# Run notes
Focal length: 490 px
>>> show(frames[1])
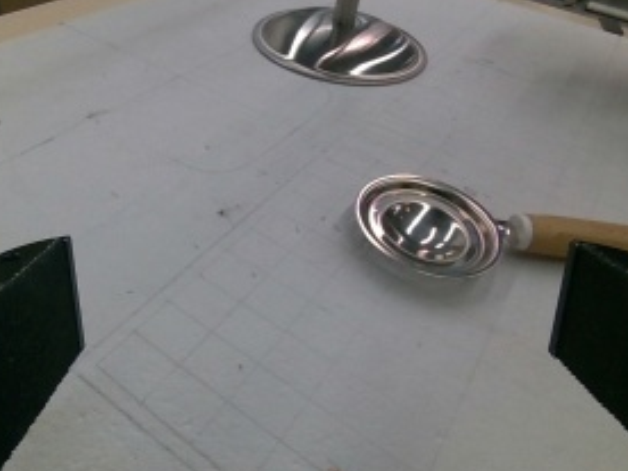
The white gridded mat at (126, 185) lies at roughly 251 millimeters from the camera.
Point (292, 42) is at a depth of 404 millimeters.
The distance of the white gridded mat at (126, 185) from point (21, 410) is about 197 millimeters.
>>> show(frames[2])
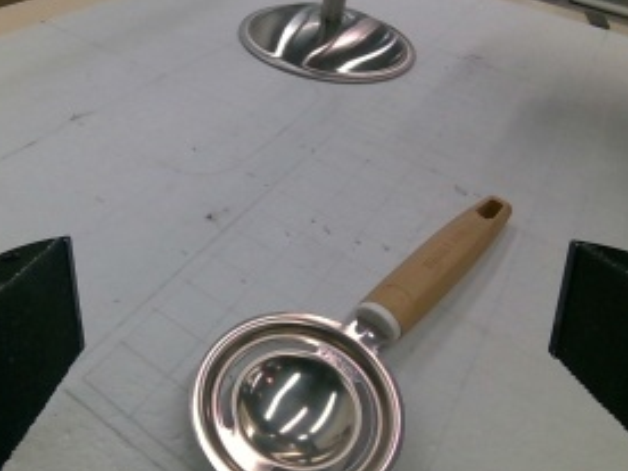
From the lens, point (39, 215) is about 223 millimeters away.
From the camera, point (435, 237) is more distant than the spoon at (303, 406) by 62 millimeters.
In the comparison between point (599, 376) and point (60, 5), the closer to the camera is point (599, 376).
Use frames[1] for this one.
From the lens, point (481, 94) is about 400 millimeters away.
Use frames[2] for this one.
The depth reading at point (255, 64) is 374 millimeters.
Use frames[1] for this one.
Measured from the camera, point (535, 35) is 517 millimeters away.
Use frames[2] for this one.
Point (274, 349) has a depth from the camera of 189 millimeters.
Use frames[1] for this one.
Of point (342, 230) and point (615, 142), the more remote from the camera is point (615, 142).
